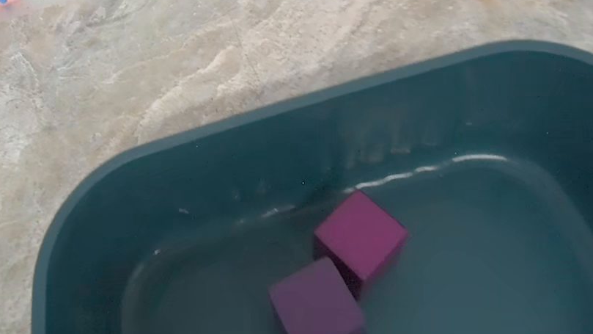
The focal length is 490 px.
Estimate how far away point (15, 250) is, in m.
0.268
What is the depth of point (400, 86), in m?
0.206
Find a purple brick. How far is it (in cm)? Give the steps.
Pixel: (314, 305)
Opposite edges: (284, 330), (350, 293)
Size in pixels = sqrt((350 - 284)^2 + (330 - 293)^2) = 76 px
True size: about 3.0 cm
Depth = focal length * true size / size in pixels = 490 * 3.0 / 76 = 19.3 cm
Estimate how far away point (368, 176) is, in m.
0.245
